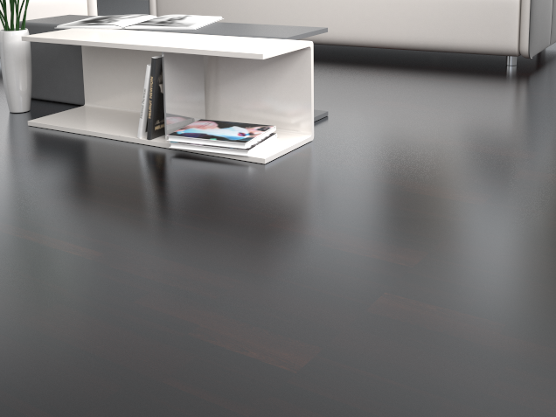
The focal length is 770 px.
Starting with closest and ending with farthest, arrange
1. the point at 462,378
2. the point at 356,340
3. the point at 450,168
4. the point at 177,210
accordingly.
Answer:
the point at 462,378
the point at 356,340
the point at 177,210
the point at 450,168

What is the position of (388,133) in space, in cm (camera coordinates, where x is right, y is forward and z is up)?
(36, 249, 24)

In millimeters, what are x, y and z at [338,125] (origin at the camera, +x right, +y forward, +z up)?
(205, 2598, 278)

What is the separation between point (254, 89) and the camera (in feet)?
8.07

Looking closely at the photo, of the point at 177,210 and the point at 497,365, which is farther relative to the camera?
the point at 177,210

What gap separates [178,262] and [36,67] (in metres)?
1.76

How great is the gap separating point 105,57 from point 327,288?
5.35 feet

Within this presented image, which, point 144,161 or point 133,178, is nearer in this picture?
point 133,178

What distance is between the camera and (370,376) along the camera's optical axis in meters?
1.19

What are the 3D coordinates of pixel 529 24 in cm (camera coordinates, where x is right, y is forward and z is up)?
(114, 345, 83)

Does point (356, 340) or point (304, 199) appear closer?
point (356, 340)

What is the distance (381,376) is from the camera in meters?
1.19

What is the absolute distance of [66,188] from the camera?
2.00 m

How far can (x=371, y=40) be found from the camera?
12.7ft

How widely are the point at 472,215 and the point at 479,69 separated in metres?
1.95

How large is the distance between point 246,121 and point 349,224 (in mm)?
863

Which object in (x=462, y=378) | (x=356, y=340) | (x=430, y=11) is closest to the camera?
(x=462, y=378)

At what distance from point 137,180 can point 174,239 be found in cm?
43

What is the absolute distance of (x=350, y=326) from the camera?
4.35ft

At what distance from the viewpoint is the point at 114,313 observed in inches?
53.9

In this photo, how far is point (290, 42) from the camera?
2.29m

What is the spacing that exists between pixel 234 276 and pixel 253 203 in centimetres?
41

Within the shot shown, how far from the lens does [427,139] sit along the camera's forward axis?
2.42 metres
